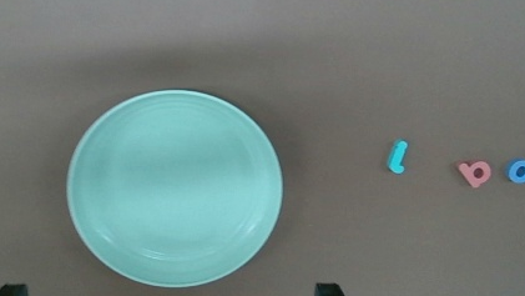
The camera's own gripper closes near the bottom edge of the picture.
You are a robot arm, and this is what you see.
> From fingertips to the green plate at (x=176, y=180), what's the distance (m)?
About 0.30 metres
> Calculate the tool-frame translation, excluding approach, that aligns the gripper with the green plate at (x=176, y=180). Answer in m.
0.02 metres left, 0.03 metres down
